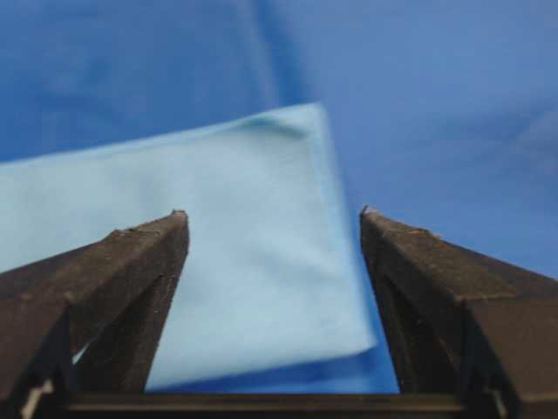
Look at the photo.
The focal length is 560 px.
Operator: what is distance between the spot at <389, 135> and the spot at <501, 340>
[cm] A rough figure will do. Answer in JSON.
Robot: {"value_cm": 24}
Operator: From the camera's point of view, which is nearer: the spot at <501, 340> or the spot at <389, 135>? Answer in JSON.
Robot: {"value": "spot at <501, 340>"}
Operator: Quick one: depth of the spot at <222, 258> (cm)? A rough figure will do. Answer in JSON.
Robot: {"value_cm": 28}
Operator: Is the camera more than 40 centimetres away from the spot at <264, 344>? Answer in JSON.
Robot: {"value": false}
